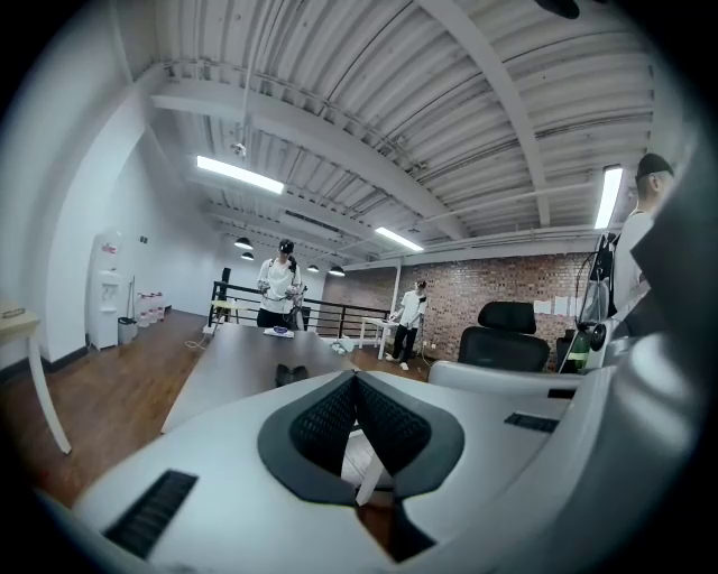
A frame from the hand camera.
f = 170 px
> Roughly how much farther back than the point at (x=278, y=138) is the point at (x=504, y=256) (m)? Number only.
0.97
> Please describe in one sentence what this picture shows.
A fisheye view from a gripper shows an indoor workspace with a corrugated ceiling, a brick wall, tables and several people standing.
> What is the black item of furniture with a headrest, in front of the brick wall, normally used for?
Sitting on
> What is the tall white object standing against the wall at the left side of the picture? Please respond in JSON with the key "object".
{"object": "water dispenser"}
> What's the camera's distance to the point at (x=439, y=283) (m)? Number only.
3.95
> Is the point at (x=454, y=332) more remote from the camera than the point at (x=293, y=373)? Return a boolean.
true
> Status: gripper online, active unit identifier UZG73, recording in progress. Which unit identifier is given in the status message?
The unit identifier given is UZG73.
